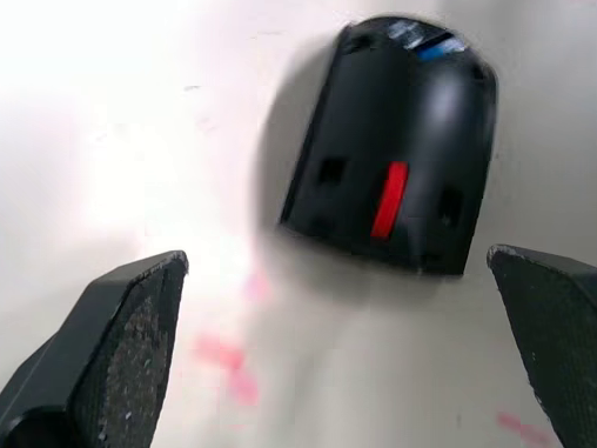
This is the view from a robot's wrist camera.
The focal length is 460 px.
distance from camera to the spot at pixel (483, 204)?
16.2 centimeters
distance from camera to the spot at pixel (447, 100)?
14.4 centimeters
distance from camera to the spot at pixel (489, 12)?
19.8 centimeters
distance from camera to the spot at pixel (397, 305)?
14.3 centimeters
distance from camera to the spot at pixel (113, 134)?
15.7 centimeters
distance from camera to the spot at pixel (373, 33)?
15.5 centimeters
